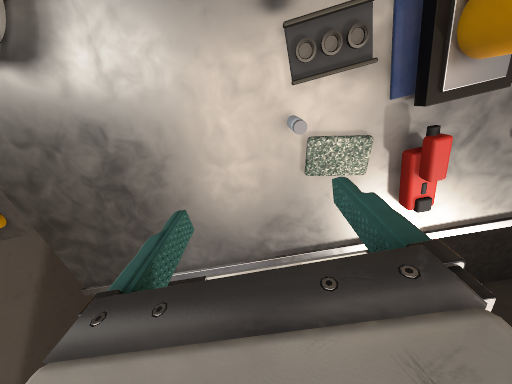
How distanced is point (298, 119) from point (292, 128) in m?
0.018

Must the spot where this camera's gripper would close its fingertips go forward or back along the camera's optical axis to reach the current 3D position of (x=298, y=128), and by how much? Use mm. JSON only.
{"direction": "forward", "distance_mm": 190}

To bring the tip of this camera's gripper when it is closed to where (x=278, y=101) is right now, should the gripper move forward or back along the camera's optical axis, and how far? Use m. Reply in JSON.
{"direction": "forward", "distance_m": 0.254}

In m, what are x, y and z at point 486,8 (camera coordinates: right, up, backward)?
(0.305, 0.243, -0.264)

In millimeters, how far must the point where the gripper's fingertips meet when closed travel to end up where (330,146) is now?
333

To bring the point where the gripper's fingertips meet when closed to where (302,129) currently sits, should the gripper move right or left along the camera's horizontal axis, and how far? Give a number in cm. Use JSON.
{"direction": "right", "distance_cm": 7.8}

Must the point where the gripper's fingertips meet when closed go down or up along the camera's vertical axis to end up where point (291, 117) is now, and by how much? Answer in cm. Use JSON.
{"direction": "up", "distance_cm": 15.8}

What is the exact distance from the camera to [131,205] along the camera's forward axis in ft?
1.700

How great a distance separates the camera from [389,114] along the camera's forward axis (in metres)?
0.413

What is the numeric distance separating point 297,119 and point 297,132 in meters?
0.030

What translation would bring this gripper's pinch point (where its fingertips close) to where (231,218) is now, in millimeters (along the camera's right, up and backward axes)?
(-67, -60, -377)

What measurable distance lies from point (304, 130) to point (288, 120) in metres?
0.071

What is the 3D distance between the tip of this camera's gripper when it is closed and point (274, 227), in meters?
0.399

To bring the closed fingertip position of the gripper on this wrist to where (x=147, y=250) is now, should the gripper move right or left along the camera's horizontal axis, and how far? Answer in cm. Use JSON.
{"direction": "left", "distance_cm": 6.4}

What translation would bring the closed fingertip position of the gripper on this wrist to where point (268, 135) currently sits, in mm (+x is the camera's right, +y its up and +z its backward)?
(25, 134, -283)

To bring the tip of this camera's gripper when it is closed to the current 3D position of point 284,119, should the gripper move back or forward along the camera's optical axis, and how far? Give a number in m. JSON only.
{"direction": "forward", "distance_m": 0.268}

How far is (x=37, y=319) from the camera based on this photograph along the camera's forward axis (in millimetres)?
1250

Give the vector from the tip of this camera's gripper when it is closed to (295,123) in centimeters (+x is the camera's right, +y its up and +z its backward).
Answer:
(6.5, 12.7, -18.6)

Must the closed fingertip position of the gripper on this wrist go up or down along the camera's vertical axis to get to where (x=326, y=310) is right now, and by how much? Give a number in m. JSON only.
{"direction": "down", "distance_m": 0.018}

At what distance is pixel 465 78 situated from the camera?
0.337 metres
